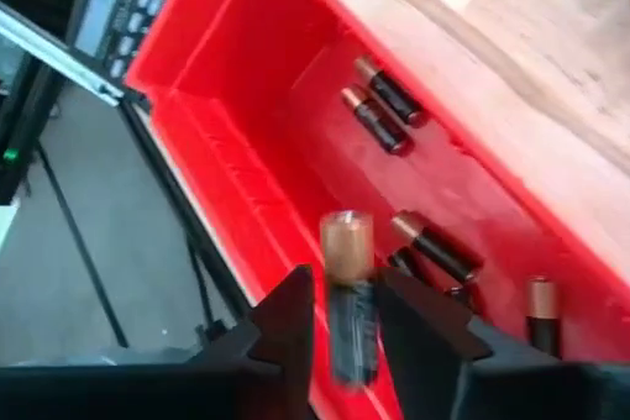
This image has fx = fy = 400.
State the up/down offset of the battery at (x=345, y=257) from the gripper's pointing line in the end effector's frame. Give it in inches. Answer: up by 0.4
What is the depth value of the battery at (x=345, y=257) (inches)? Number only. Answer: 4.0
